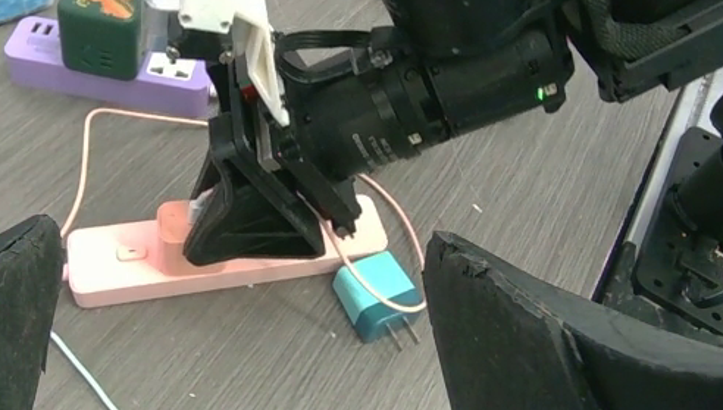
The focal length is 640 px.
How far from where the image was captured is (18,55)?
0.439 m

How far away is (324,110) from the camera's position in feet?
0.906

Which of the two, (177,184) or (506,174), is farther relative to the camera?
(506,174)

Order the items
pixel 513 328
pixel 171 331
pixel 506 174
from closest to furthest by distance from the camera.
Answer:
pixel 513 328
pixel 171 331
pixel 506 174

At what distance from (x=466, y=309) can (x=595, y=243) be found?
41.2cm

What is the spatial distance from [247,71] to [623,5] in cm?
14.6

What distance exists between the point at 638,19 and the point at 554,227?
0.276m

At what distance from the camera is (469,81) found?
262 millimetres

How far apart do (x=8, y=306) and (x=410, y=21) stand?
17.6 cm

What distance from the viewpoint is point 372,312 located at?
15.66 inches

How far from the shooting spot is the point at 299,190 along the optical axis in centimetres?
29.4

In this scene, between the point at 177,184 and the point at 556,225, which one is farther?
the point at 556,225

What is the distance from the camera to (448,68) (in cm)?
26.1

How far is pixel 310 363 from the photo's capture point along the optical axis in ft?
1.292

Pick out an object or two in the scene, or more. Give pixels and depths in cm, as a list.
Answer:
- teal charger [366,303]: 39.8 cm
- pink power strip [121,253]: 37.0 cm

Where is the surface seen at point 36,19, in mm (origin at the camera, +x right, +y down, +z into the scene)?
(-258, -147, 463)

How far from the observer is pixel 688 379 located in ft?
0.223

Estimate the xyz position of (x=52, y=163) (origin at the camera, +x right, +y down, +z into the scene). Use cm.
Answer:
(-22.2, -2.9, 42.7)
